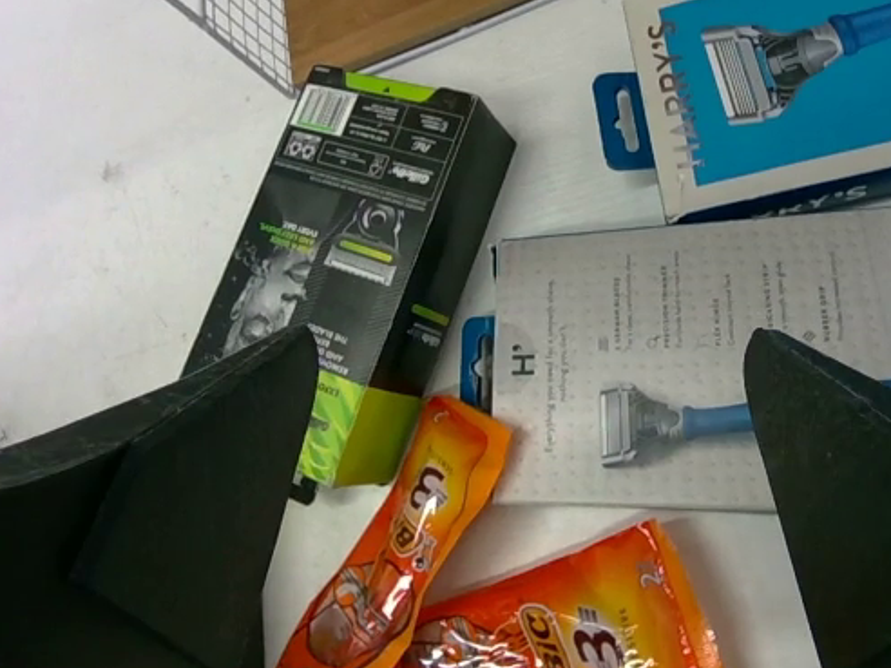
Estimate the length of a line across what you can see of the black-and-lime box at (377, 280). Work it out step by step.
Actual size ≈ 10.6 cm
Edges: (245, 228), (452, 311)
Size in the image = sqrt((452 - 245)^2 + (311 - 228)^2) = 223 px
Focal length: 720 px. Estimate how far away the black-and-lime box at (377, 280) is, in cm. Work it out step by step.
Depth = focal length * actual size / size in the image = 720 * 10.6 / 223 = 34.2 cm
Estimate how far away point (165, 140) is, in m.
0.450
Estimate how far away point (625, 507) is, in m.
0.275
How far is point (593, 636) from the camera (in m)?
0.271
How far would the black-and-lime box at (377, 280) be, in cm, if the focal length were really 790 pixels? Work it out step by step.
Depth = focal length * actual size / size in the image = 790 * 10.6 / 223 = 37.6 cm
